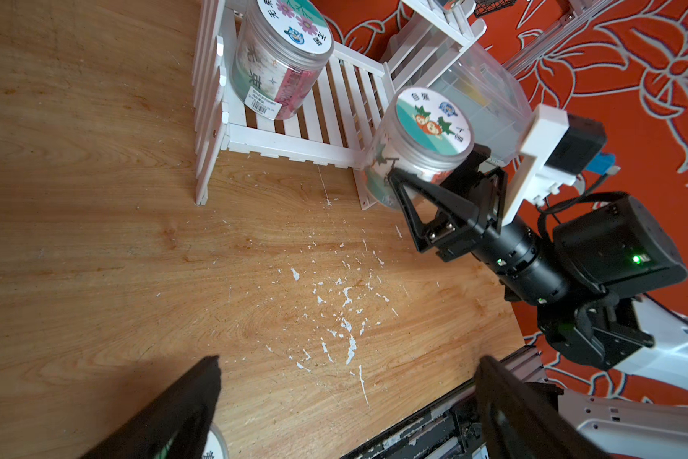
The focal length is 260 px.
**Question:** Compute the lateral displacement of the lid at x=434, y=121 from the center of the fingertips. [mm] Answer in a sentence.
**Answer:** The side-to-side move that centers the gripper on the lid at x=434, y=121 is 89 millimetres right.

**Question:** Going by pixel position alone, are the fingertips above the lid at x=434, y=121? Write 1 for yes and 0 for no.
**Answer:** 0.

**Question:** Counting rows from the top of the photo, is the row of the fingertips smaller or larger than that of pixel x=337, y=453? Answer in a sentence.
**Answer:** The row number is smaller for the fingertips.

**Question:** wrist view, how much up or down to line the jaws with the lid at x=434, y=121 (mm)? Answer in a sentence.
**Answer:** In the tool frame, the lid at x=434, y=121's up/down displacement from the approach line is 56 millimetres up.

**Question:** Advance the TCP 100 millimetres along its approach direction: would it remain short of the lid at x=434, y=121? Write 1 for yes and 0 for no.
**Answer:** 1

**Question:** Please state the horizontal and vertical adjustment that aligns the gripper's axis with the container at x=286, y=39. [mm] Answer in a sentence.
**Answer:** Lining up the fingers on the container at x=286, y=39 means moving them 51 millimetres left and 120 millimetres up.

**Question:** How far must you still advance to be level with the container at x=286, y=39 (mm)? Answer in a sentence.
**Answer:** The container at x=286, y=39 lies ahead of the gripper tips, along the gripper axis, by 203 millimetres.

